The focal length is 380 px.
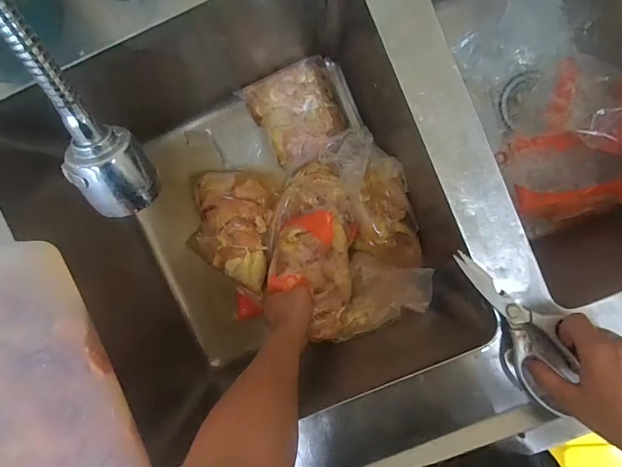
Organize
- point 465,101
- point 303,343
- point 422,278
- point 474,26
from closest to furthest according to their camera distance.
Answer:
point 465,101, point 303,343, point 422,278, point 474,26

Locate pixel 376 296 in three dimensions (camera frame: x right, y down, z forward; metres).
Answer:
(0.108, 0.104, 0.631)

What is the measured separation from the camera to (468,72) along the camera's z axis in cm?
68.8

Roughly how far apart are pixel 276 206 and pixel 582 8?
629mm

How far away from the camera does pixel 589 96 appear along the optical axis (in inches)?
24.86

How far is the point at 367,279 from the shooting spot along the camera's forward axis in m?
0.650

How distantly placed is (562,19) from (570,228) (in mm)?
357

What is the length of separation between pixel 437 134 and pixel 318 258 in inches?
10.90

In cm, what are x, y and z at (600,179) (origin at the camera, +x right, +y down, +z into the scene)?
(47.3, -8.8, 62.4)

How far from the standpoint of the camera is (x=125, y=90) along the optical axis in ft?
2.290

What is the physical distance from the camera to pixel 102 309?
1.867ft

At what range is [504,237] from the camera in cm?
40.5

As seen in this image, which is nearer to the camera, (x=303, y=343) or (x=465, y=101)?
(x=465, y=101)

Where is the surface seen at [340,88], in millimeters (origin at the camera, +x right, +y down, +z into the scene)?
(53, -261, 688)

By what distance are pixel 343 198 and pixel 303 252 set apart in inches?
4.23

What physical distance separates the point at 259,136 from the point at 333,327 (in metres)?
0.356

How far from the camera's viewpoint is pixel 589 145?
0.624 m

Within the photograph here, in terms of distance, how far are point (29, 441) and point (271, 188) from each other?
471mm

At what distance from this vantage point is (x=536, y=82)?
0.669 m

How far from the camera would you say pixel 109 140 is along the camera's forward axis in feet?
0.804

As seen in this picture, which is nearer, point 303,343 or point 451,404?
point 451,404

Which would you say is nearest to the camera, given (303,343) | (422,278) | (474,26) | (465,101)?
(465,101)

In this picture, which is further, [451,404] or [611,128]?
[611,128]
